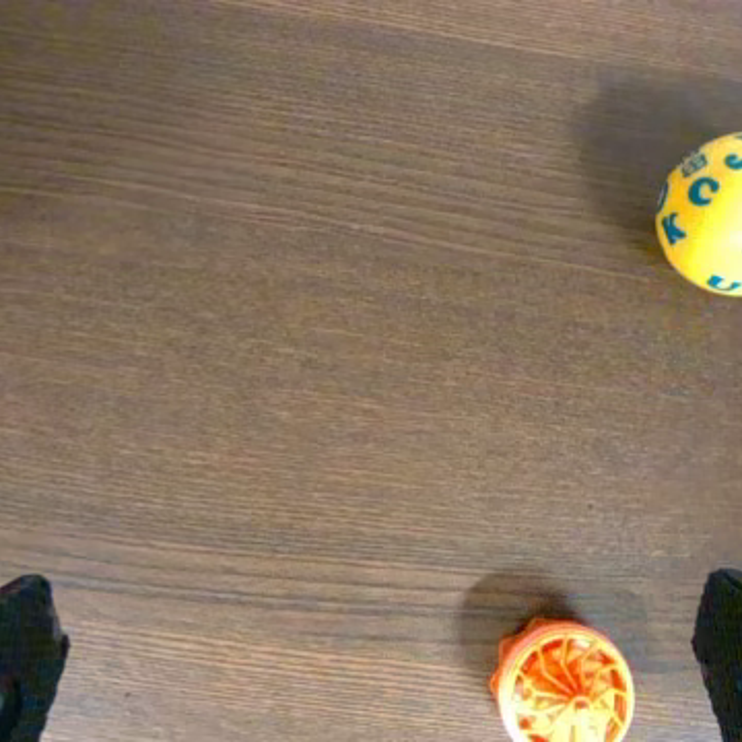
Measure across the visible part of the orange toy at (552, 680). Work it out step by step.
Actual size ≈ 5.2 cm
Endpoints: (491, 680), (631, 680)
Size in pixels = 631 - 491 = 140 px
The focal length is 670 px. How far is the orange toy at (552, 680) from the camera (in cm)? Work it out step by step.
Distance = focal length · actual size / size in pixels = 670 · 5.2 / 140 = 24.9 cm
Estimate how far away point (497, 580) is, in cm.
28.1
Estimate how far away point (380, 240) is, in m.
0.300
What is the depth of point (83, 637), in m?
0.269
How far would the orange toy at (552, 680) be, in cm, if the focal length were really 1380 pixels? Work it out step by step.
Distance = focal length · actual size / size in pixels = 1380 · 5.2 / 140 = 51.3 cm
